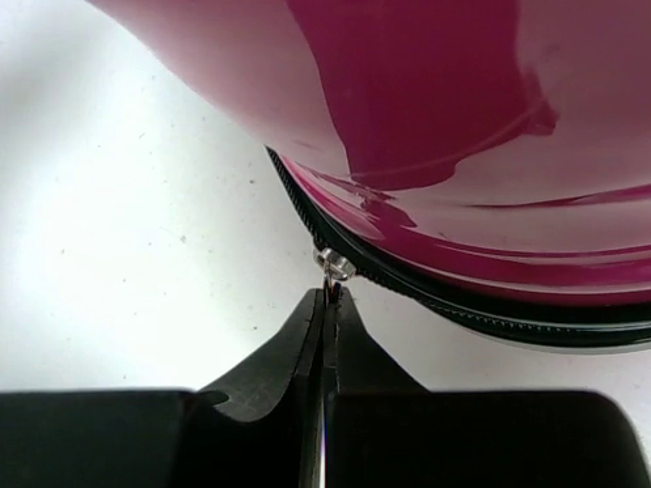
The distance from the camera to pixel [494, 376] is 21.1 centimetres.
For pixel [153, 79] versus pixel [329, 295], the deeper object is pixel [153, 79].
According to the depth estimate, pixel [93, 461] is 3.2 centimetres from the camera.
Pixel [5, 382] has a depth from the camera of 36.7 centimetres.
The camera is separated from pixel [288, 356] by 9.5 centimetres.
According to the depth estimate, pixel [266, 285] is 27.8 centimetres from the camera.
